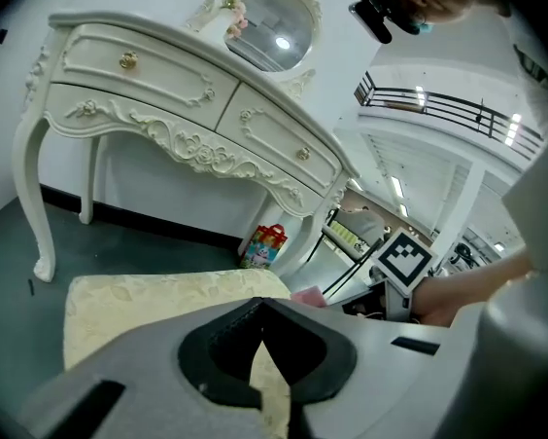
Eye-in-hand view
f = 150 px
- Can you estimate how far the white carved dressing table at (173,105) is from point (359,280)?
- approximately 251.5 centimetres
- Can you estimate how far point (261,99) is from point (175,197)?
- approximately 63.4 centimetres
- Can you estimate how far point (183,147) is from point (160,146)?
- approximately 4.5 centimetres
- Can you estimate how far point (206,193) is from point (224,181)?
- approximately 11.7 centimetres
- Looking at this photo, would you say point (224,181) is nearer to the camera than the white carved dressing table at (173,105)?
- no
- please estimate depth for point (175,197)
- approximately 65.0 centimetres
- Between point (160,146) and point (261,99), which is at greater depth?
- point (261,99)
- please estimate depth for point (359,280)
- approximately 192.8 centimetres
